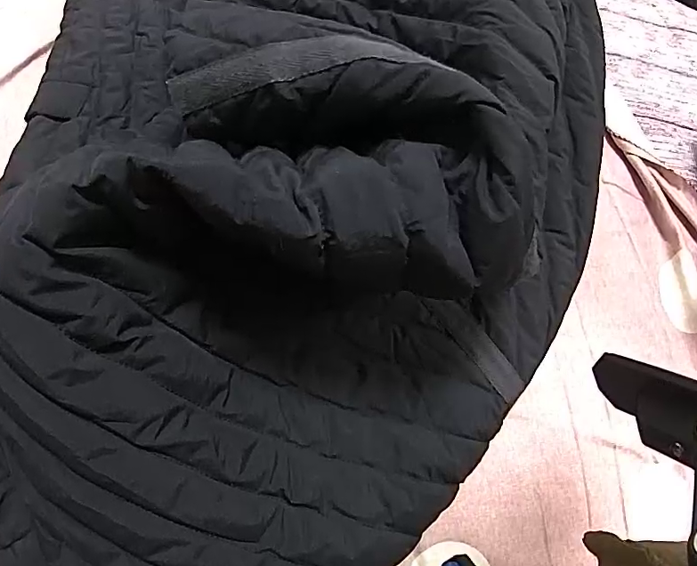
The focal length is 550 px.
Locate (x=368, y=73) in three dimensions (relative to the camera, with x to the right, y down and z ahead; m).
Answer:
(0.009, -0.066, 0.164)

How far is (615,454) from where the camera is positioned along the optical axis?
35.9 cm

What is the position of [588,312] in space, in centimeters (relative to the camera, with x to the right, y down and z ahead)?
(19.0, 1.4, 40.1)

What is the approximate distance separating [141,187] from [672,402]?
0.145 m

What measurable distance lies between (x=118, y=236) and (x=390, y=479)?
0.145 m

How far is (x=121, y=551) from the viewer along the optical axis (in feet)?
0.543

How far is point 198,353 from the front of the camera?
185mm

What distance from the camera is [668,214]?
1.408ft

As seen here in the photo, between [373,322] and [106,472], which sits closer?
[106,472]

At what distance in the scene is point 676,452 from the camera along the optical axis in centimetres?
10.5

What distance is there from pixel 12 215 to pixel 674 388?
7.30 inches

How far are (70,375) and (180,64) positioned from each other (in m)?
0.120

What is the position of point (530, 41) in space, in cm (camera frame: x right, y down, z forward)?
(8.9, -11.4, 22.8)

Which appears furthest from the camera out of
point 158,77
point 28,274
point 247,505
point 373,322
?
point 158,77

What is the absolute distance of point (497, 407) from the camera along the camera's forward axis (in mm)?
247

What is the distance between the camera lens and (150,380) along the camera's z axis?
0.552 feet

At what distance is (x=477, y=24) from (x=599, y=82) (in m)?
0.095

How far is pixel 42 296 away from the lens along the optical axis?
0.468 ft

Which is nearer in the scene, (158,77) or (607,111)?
(158,77)

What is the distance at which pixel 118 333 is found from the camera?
15.8 cm

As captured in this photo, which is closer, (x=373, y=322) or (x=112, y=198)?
(x=112, y=198)

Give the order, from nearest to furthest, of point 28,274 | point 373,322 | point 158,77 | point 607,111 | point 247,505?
point 28,274, point 247,505, point 373,322, point 158,77, point 607,111

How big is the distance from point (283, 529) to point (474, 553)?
17.3 centimetres
